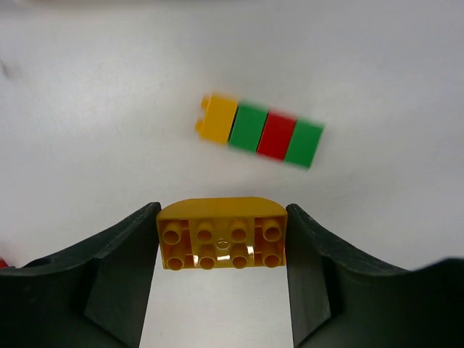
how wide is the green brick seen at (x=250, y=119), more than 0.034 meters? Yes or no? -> no
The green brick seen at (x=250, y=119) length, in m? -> Roughly 0.030 meters.
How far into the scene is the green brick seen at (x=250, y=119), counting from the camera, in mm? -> 193 millimeters from the camera.
